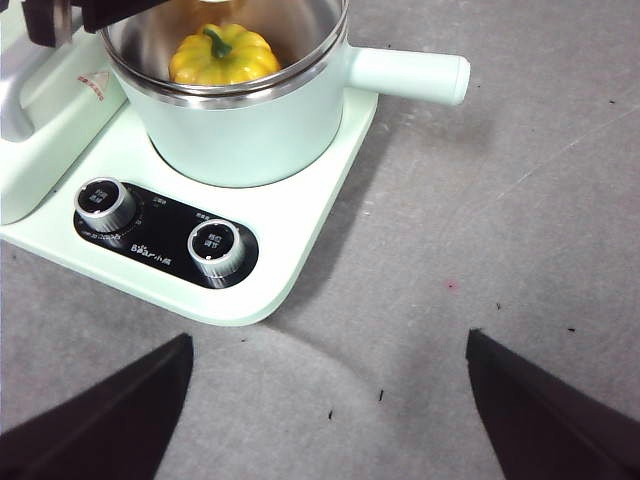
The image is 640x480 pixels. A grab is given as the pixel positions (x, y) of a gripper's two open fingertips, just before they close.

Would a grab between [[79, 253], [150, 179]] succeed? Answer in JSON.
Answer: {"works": false, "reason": "blocked"}

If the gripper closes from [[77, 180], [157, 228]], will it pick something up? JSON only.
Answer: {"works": true}

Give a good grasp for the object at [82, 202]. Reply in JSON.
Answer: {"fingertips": [[68, 184], [148, 242]]}

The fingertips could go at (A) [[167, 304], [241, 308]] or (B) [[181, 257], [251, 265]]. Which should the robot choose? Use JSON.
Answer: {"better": "B", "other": "misses"}

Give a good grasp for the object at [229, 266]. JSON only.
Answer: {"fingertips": [[174, 249], [263, 255]]}

